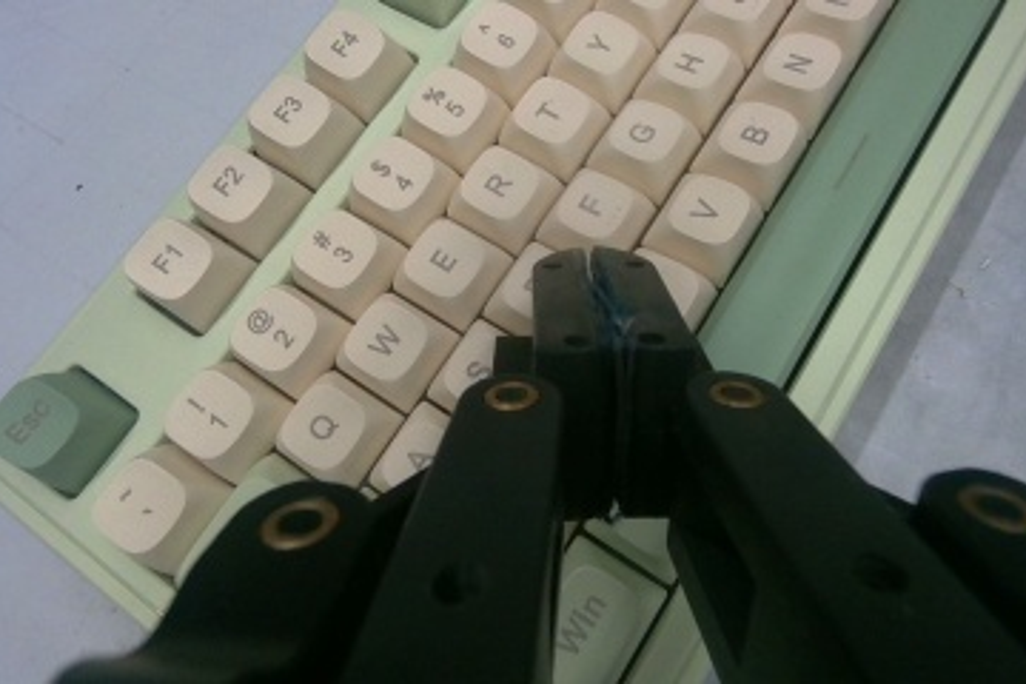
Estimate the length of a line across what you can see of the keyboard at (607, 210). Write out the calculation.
True size ~ 20.7 cm
Endpoints: (30, 373), (1010, 97)
Size in pixels = sqrt((1010 - 30)**2 + (373 - 97)**2) = 1018 px
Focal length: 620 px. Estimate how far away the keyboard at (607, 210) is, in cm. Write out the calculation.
Distance = focal length * true size / size in pixels = 620 * 20.7 / 1018 = 12.6 cm
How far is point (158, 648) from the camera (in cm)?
4.8
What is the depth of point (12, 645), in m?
0.139
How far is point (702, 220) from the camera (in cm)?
11.4
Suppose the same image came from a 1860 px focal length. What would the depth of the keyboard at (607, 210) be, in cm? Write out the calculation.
Distance = focal length * true size / size in pixels = 1860 * 20.7 / 1018 = 37.8 cm
